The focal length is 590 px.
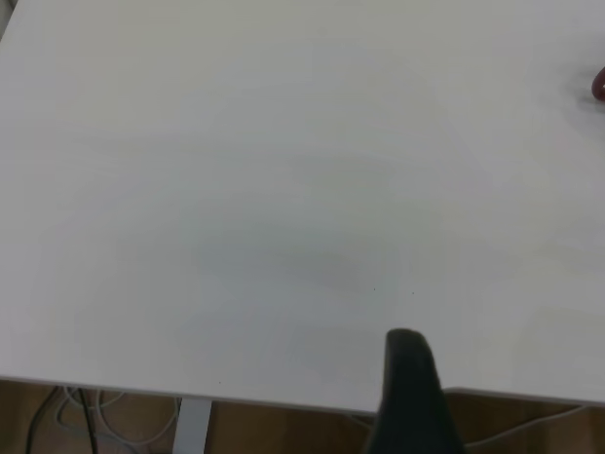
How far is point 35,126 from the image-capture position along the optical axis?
0.560 meters

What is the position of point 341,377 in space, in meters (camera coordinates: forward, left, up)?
(0.459, -0.030, -0.116)

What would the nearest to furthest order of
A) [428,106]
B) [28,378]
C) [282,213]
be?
[28,378] < [282,213] < [428,106]

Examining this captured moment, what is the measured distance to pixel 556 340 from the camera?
0.471 m

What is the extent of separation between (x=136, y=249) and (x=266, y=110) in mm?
179

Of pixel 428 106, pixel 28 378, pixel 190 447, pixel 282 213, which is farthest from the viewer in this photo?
pixel 190 447

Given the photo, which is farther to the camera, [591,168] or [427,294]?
[591,168]

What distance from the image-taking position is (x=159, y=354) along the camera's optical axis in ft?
1.531

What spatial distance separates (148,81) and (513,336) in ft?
1.326

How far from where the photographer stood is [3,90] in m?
0.578

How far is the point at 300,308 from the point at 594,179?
290 mm

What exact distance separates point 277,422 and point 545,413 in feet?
2.109

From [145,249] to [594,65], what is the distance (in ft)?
1.526

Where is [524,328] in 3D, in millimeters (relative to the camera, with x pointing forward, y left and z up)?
(475, -177, -81)

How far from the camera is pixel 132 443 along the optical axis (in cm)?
153.6

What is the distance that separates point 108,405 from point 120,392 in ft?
4.026

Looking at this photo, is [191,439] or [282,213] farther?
[191,439]

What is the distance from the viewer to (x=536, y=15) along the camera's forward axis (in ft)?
2.040

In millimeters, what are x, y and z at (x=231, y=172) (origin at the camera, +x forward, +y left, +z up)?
(538, 64, 49)

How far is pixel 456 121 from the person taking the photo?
0.563 meters

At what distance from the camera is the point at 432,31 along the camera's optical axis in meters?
0.612

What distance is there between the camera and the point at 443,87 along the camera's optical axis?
0.581 meters

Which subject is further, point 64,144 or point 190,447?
point 190,447
